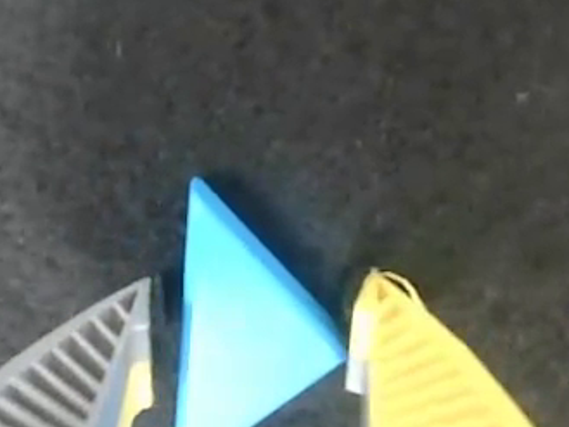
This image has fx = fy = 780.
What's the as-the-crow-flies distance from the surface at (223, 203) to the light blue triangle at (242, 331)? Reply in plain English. The surface at (223, 203) and the light blue triangle at (242, 331) are 0.018 meters apart.
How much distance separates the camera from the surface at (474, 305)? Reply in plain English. The camera depth at the surface at (474, 305) is 0.119 meters.
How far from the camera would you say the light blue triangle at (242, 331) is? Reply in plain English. From the lens, the light blue triangle at (242, 331) is about 0.109 meters away.
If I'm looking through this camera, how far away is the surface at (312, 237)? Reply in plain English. The distance from the camera to the surface at (312, 237) is 0.113 meters.
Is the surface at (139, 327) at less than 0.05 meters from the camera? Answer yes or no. No
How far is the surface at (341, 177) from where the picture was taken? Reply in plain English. The surface at (341, 177) appears at a camera distance of 0.109 meters.
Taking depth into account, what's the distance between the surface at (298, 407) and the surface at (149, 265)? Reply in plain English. The distance separating the surface at (298, 407) and the surface at (149, 265) is roughly 0.034 meters.
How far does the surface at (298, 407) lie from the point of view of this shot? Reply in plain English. From where the picture was taken, the surface at (298, 407) is about 0.126 meters away.
